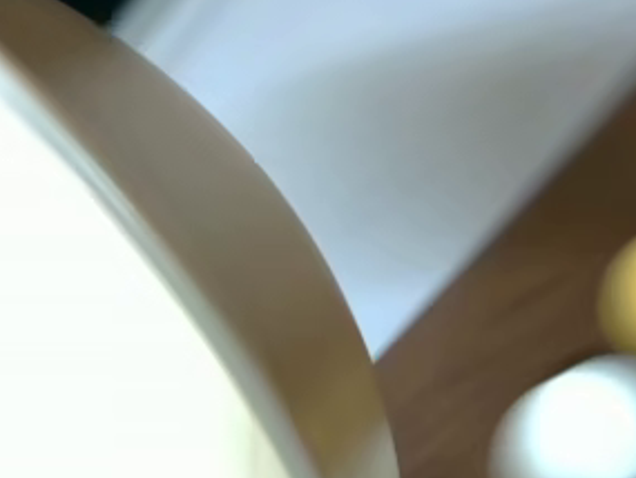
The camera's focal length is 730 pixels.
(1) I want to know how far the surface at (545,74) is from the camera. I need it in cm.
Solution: The surface at (545,74) is at a depth of 62 cm.
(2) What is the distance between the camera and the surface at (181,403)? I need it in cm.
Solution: From the lens, the surface at (181,403) is about 13 cm away.
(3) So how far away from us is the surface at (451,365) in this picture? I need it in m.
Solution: The surface at (451,365) lies at roughly 0.67 m from the camera.
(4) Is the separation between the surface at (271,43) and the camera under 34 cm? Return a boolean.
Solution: False
